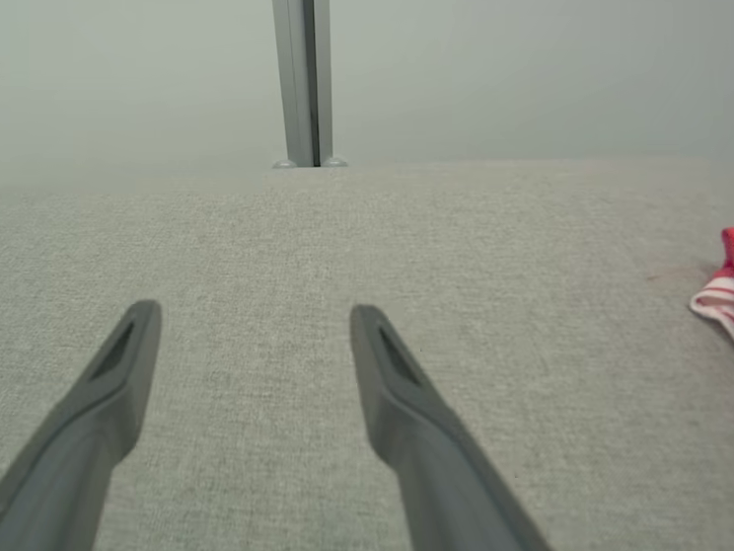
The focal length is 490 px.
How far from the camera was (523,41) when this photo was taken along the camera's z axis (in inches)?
23.68

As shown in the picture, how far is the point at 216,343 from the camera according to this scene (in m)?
0.207

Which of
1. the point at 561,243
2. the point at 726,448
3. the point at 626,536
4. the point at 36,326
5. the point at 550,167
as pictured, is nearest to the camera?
the point at 626,536

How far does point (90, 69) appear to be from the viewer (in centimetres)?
59.2

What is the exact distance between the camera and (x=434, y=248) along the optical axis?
273 millimetres

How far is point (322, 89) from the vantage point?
62.8 centimetres

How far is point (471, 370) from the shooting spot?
20.1 centimetres

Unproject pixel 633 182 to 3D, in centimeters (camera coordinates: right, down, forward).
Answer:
(16.7, -6.0, 35.0)

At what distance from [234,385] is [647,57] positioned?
63.1cm

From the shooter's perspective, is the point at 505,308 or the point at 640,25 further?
the point at 640,25

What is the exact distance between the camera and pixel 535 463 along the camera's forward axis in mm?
171

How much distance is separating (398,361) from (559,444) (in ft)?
0.363

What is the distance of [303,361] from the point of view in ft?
0.656

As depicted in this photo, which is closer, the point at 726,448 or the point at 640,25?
the point at 726,448

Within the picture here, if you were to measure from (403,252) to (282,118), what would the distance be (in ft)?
1.470

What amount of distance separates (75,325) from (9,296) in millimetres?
58

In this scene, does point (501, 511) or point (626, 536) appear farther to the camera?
point (626, 536)

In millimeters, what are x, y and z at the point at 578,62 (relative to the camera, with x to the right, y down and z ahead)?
(237, -244, 615)

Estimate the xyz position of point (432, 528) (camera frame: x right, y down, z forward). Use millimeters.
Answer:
(9, 34, 67)

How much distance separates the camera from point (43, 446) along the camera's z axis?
61mm

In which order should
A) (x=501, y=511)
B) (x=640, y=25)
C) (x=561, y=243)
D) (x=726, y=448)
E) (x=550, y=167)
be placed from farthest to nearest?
(x=640, y=25)
(x=550, y=167)
(x=561, y=243)
(x=726, y=448)
(x=501, y=511)

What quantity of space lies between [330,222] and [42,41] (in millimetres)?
560

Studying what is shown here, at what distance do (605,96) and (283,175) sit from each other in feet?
1.474
